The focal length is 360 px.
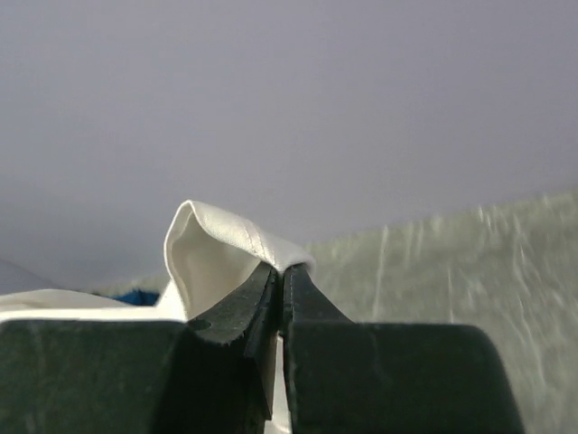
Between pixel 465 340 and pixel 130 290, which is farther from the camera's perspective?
pixel 130 290

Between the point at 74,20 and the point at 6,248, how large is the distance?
610 millimetres

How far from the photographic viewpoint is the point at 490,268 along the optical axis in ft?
1.802

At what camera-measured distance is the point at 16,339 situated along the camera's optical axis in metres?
0.033

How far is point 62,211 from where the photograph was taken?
2.062 feet

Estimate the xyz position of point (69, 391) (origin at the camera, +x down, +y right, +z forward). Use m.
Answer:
(0.015, -0.019, 0.030)

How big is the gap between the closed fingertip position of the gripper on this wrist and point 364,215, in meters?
0.502

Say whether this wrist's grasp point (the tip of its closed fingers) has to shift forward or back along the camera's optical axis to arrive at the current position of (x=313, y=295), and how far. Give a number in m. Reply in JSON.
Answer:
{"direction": "back", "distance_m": 0.054}

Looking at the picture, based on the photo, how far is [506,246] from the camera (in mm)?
558

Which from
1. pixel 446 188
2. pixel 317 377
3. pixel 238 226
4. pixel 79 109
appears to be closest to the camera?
pixel 317 377

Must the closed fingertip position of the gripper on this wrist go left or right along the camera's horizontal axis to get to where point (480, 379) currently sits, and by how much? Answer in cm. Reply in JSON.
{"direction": "right", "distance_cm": 2.1}

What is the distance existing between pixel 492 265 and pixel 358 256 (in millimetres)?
215

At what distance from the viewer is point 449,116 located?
0.451m

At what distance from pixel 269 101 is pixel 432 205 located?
13.37 inches

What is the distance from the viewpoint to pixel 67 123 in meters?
0.465

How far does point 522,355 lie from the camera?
47.4cm

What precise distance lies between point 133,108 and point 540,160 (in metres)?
0.572

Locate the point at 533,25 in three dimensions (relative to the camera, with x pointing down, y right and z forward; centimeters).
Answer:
(-19.2, 24.0, 35.6)

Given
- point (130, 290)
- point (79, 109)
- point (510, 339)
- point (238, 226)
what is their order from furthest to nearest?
point (130, 290), point (510, 339), point (79, 109), point (238, 226)

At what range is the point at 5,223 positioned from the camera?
26.17 inches

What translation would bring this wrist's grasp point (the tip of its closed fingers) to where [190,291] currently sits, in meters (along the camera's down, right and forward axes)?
(0.022, -0.051, 0.038)

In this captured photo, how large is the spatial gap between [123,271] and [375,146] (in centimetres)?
65.3

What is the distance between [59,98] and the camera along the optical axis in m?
0.432

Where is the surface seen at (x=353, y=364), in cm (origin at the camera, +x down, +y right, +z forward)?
(1.3, 0.5, 3.1)

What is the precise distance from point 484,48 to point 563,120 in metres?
0.174

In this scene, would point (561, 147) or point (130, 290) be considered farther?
point (130, 290)
